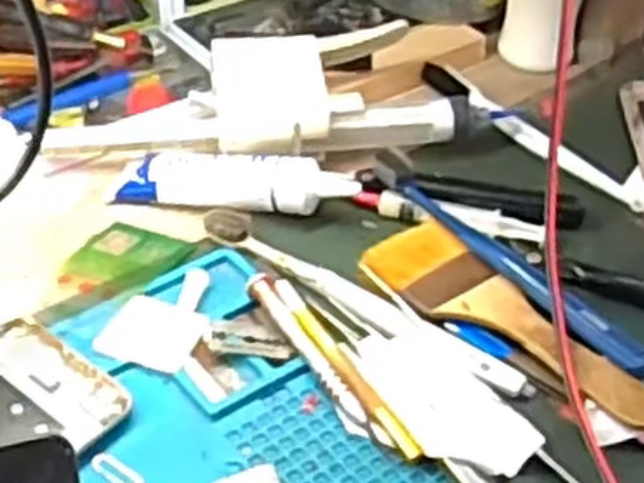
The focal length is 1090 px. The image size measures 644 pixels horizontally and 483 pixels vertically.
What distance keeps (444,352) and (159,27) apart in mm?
327

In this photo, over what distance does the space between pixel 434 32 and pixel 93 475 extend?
38.9cm

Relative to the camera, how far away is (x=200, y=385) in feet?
1.602

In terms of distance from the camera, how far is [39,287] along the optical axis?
536mm

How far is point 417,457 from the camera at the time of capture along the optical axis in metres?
0.460

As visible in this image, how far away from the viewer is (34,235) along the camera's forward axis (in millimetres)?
553

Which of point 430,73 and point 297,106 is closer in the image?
point 297,106

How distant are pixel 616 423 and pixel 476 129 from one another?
0.686ft

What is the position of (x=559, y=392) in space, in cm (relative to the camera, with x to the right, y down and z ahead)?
(10.8, 6.9, 49.4)

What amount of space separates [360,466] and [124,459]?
9.8 cm

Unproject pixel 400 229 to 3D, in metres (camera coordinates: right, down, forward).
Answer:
(0.042, -0.007, 0.582)

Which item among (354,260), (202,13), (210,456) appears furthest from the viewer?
(202,13)

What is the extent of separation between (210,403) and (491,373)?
12.8 cm

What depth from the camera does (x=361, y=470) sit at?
457 mm

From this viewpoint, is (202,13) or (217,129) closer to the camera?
(217,129)

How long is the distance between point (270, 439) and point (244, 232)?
13.1 centimetres

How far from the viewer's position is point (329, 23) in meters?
0.745

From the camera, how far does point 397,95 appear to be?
0.687 metres

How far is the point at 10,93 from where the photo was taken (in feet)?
2.154

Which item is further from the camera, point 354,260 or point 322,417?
point 354,260

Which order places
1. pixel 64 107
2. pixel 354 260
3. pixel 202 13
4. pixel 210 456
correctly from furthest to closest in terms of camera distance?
pixel 202 13 → pixel 64 107 → pixel 354 260 → pixel 210 456

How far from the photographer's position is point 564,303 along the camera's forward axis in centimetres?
51.8

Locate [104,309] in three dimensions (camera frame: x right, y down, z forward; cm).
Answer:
(-10.2, 3.2, 51.9)
